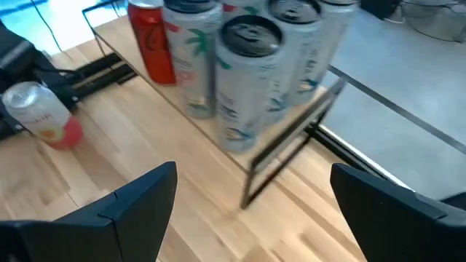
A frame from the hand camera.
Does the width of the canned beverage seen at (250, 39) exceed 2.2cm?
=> yes
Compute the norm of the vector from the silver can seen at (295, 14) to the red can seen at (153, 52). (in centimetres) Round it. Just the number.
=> 19
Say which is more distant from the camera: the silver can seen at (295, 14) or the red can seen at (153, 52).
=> red can
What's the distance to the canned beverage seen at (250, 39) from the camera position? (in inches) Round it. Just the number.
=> 7
